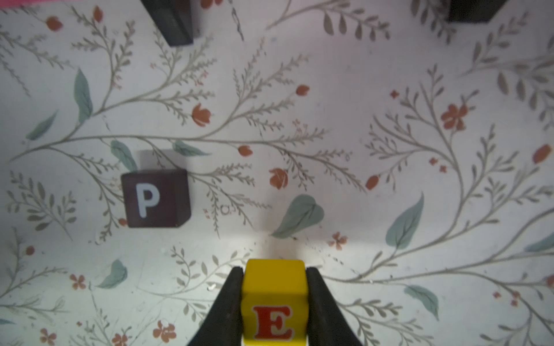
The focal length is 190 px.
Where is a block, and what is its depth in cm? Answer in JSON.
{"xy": [274, 304], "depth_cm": 7.7}
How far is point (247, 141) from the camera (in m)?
0.11
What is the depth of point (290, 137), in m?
0.11
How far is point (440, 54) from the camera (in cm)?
9.7
